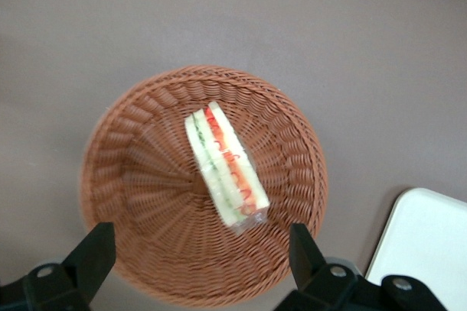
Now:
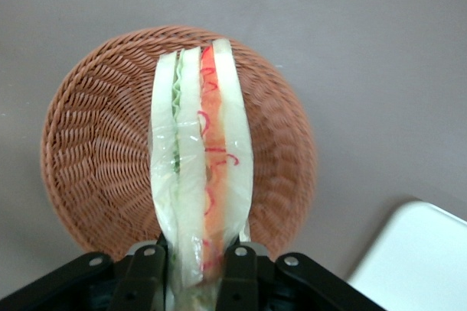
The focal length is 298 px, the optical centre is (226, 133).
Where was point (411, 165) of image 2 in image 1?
[402, 158]
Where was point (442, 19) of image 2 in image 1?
[402, 36]
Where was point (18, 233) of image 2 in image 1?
hidden
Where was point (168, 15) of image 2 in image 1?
[179, 58]
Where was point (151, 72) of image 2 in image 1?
[170, 108]
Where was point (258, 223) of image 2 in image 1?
[282, 230]
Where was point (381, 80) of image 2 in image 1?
[364, 90]
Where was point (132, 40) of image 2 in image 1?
[157, 81]
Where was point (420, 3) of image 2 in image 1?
[383, 26]
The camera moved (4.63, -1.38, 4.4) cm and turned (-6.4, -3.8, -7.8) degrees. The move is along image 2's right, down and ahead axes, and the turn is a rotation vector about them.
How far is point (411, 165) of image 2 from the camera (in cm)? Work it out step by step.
Match in image 1: (402, 158)
Lens distortion: small
Corrected for the turn = (402, 158) rotated by (6.4, 3.8, 7.8) degrees = (425, 151)
Disparity in x = 425 - 411 = 14 px
Pixels from centre = 425 - 226 = 199 px
Depth = (focal length * move right - pixels from centre * move ahead) / disparity = (298 * 4.63 - 199 * 4.4) / 14 = (1379.74 - 875.6) / 14 = 504.14 / 14 = 36.0 cm
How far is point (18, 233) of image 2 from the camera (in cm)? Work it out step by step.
Match in image 1: hidden, so can't triangulate
Depth by eye: about 39.7 cm
